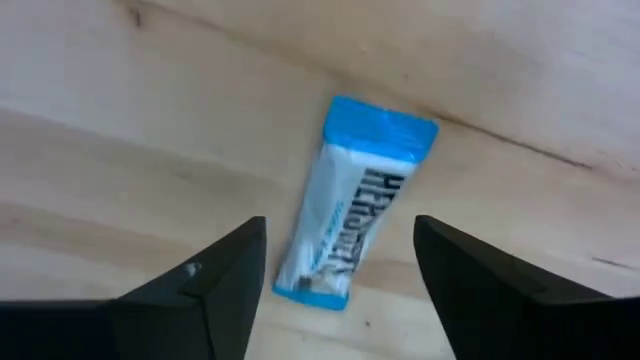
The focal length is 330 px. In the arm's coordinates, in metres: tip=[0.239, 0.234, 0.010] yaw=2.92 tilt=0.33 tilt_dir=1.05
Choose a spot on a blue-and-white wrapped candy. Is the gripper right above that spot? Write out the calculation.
Blue-and-white wrapped candy: at (349, 235)
Where the gripper would land: (350, 218)
Error right in the picture ≈ 0.000 m
Error up in the picture ≈ -0.009 m
Picture right, in the arm's axes = (cos(yaw), sin(yaw)) = (cos(2.92), sin(2.92)) = (-0.976, 0.220)
Picture up, in the arm's axes = (-sin(yaw), cos(yaw)) = (-0.220, -0.976)
Move = error right × picture right + error up × picture up = 0.000 × (-0.976, 0.220) + (-0.009) × (-0.220, -0.976) = (0.002, 0.009) m
New position = tip + move = (0.239, 0.234) + (0.002, 0.009) = (0.241, 0.243) m
Distance to move = √(0.002² + 0.009²) = 0.009 m
Lined up (within 0.02 m)? 0.009 < 0.02, so yes
